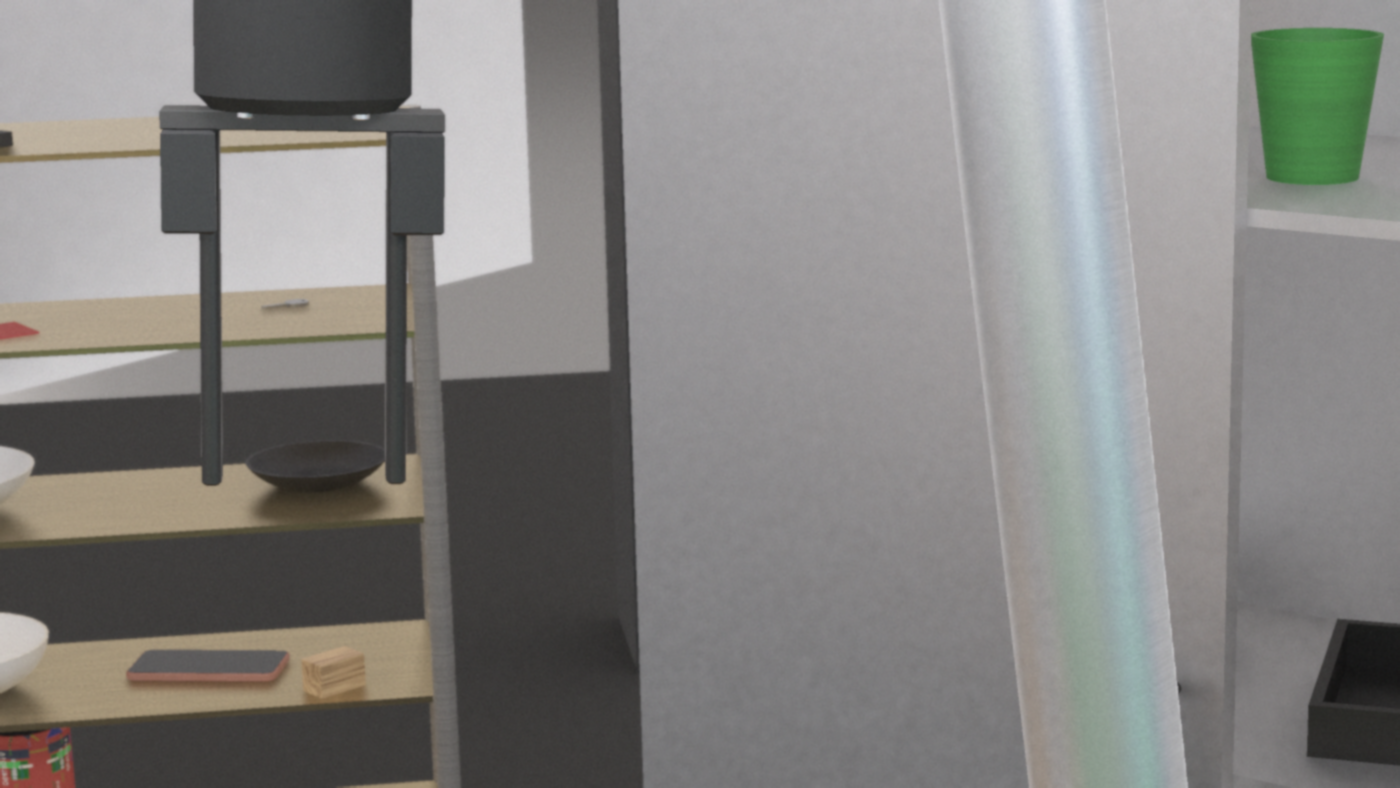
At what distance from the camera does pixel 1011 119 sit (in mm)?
658

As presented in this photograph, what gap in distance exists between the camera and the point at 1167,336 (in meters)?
1.397

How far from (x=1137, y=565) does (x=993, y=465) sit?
46 mm

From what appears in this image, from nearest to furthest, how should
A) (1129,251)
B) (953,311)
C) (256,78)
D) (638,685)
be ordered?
1. (1129,251)
2. (256,78)
3. (953,311)
4. (638,685)

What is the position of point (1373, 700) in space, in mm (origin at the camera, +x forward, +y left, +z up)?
(1541, -393, -179)

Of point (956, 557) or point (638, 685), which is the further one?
point (638, 685)

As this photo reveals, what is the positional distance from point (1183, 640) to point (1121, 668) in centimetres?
76.5

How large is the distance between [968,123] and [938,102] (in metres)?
0.795

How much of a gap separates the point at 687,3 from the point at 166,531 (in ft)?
3.297

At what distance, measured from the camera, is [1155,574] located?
68.6cm

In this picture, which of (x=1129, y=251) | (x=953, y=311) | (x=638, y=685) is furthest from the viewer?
(x=638, y=685)

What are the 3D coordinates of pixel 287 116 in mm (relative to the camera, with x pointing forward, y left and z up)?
(796, 125, 84)

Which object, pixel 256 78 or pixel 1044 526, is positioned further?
pixel 256 78

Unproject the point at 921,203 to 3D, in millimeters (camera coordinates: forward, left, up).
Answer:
(1475, -124, 106)

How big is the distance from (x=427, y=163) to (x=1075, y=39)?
23.0 cm

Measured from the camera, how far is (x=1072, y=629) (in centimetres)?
68.1

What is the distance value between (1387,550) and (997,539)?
0.315 meters

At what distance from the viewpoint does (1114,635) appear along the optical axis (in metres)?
0.680

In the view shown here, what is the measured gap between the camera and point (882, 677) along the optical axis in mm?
1560

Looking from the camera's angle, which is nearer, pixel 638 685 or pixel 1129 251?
pixel 1129 251

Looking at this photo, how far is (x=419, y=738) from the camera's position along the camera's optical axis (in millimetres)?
3295

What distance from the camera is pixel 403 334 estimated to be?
816mm

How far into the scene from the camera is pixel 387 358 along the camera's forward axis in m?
0.818
